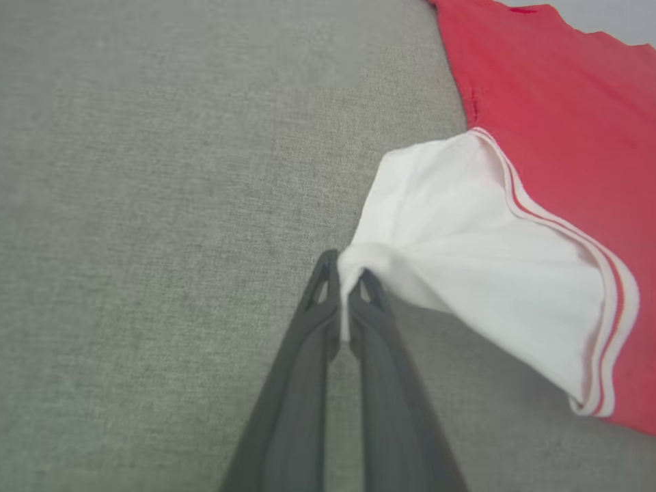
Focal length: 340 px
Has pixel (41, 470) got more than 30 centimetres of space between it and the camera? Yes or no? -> No
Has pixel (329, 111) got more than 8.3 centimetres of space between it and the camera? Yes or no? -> Yes
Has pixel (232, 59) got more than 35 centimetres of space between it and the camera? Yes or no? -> No
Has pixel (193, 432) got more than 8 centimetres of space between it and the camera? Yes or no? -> Yes
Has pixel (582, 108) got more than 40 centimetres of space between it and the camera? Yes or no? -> No
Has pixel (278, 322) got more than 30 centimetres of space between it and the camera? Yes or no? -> No
